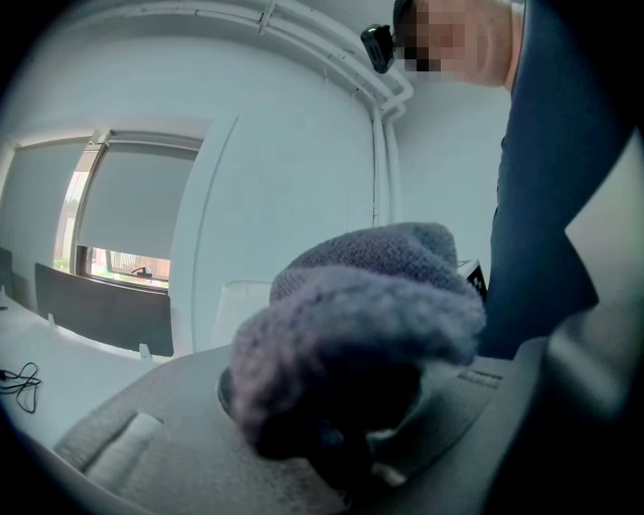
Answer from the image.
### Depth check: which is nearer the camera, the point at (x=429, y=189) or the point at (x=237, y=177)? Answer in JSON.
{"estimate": "point at (x=237, y=177)"}

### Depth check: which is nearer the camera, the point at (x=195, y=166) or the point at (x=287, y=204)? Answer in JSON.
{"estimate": "point at (x=195, y=166)"}

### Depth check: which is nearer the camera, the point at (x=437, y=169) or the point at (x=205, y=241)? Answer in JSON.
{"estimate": "point at (x=205, y=241)"}

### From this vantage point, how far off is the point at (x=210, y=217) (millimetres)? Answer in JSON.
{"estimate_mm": 548}

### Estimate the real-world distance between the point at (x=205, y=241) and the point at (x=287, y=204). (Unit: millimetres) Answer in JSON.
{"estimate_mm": 425}

